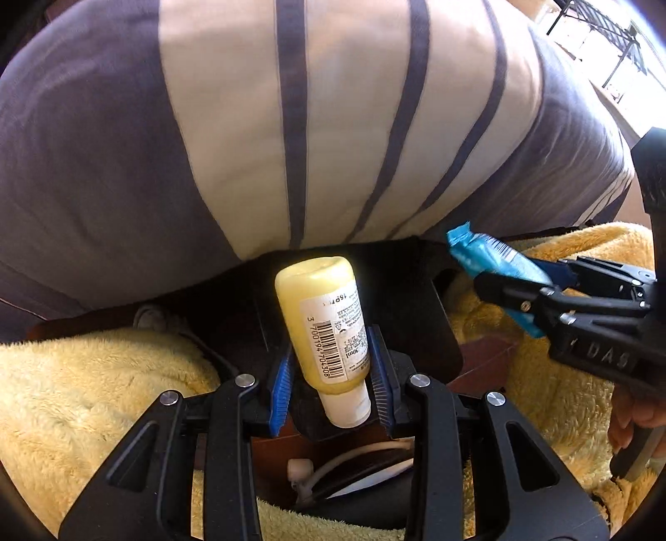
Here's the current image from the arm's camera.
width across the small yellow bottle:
2.9 centimeters
